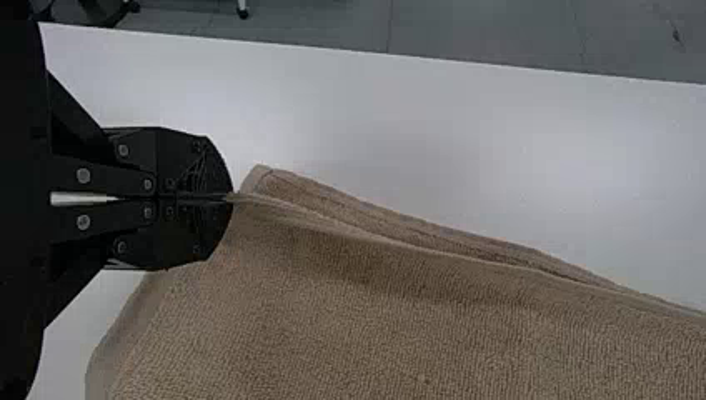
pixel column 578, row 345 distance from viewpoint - 0.208 m
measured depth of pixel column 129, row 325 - 0.211 m
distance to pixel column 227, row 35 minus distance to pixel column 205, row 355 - 1.343 m
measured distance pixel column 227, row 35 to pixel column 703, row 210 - 1.675 m
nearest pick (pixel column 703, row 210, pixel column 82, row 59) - pixel column 703, row 210
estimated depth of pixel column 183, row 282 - 0.222 m
